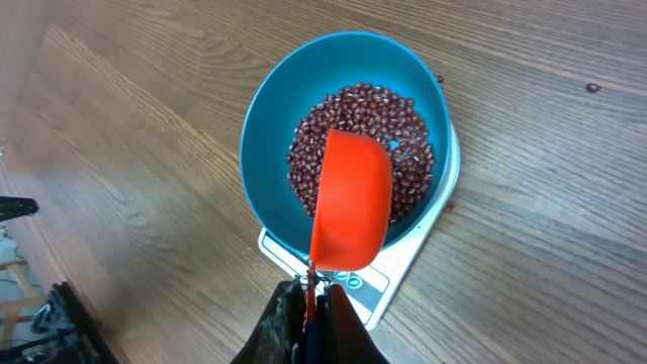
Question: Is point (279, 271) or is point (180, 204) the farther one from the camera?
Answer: That's point (180, 204).

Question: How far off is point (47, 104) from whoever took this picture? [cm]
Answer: Depth: 66.2 cm.

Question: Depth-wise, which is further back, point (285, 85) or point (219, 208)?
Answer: Looks like point (219, 208).

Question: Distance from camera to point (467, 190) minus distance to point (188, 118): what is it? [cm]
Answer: Just about -17.5 cm.

